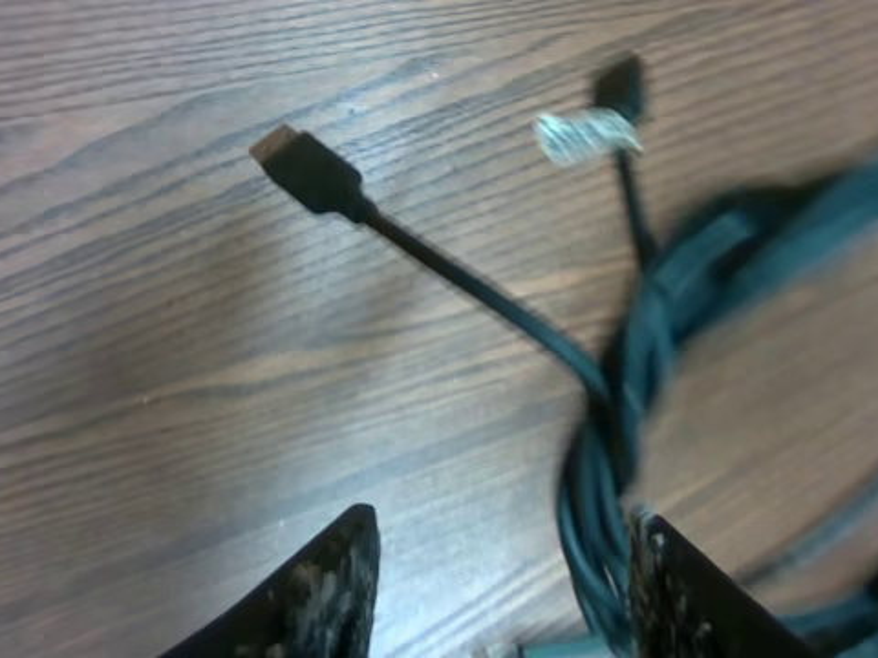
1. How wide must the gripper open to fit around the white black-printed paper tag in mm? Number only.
25
